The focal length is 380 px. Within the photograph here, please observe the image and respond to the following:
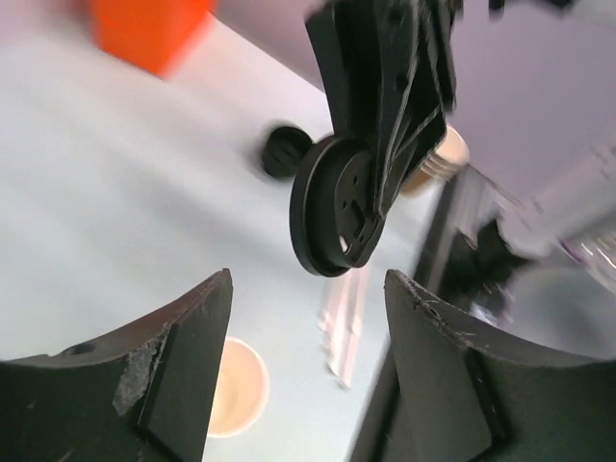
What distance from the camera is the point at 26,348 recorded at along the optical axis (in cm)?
37.7

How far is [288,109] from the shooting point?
706 millimetres

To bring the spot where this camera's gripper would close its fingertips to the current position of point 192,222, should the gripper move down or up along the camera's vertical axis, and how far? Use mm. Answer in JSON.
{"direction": "up", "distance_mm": 33}

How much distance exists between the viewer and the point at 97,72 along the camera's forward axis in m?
0.578

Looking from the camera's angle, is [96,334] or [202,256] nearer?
[96,334]

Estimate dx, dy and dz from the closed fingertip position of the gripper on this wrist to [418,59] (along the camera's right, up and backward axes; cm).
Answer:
(6.3, 11.8, -6.5)

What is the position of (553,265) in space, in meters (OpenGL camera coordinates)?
(0.509, -0.065, -0.782)

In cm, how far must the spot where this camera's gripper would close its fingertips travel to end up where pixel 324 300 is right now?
39.4

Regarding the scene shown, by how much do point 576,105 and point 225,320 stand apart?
781 mm

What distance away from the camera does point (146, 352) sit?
0.244ft

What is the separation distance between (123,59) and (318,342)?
1.772ft

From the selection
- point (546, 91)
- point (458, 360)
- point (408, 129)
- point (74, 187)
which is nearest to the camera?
point (458, 360)

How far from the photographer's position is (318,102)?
0.751 meters

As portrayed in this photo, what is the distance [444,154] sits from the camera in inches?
23.95

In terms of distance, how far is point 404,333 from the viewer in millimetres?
117

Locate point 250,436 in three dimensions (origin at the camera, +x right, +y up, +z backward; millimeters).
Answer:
(-68, -225, -416)

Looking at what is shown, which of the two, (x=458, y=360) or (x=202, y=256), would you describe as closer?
(x=458, y=360)

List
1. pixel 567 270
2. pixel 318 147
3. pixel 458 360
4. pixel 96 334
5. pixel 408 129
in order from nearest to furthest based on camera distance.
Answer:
pixel 458 360 → pixel 318 147 → pixel 408 129 → pixel 96 334 → pixel 567 270

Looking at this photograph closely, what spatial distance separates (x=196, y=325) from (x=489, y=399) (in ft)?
0.245

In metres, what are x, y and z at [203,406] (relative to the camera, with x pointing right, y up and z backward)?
(-0.032, -0.051, -0.111)

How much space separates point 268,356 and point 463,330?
0.412m

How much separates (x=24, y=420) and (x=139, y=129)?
1.915 ft

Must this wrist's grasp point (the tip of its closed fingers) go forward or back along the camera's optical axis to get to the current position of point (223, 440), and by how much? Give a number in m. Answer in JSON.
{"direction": "forward", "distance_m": 0.254}

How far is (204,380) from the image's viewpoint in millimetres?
112

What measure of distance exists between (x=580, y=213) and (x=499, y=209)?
37.9cm

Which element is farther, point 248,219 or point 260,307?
point 248,219

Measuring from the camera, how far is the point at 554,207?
46.2 centimetres
